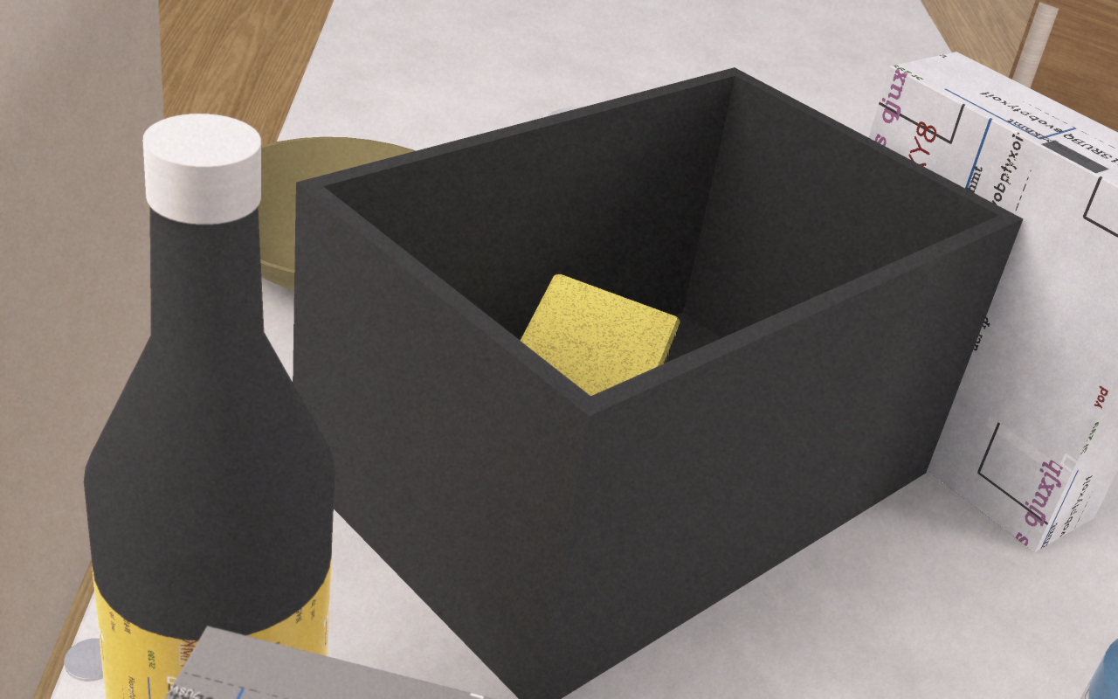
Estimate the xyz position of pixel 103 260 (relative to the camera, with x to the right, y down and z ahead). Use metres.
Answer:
(-0.605, -0.118, 1.744)

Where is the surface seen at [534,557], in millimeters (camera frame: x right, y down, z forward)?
(-10, 86, 544)

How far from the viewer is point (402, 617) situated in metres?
0.619

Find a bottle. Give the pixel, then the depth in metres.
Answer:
[206, 438], 0.374 metres

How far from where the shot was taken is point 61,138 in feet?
4.981

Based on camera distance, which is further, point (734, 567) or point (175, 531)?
point (734, 567)

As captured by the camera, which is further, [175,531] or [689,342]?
[689,342]

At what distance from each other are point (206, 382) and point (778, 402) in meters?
0.292

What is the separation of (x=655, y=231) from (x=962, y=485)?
231 mm

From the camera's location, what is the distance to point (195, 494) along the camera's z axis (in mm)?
377

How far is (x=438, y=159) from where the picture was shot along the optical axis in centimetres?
63.9

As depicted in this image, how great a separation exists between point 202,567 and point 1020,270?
461 mm

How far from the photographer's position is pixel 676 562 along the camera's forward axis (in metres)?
0.599

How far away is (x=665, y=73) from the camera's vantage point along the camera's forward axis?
1.188m

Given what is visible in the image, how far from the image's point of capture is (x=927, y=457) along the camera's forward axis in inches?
29.49

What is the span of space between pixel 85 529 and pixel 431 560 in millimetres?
1334

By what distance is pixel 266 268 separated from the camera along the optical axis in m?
0.773

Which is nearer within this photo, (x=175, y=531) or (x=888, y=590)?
(x=175, y=531)
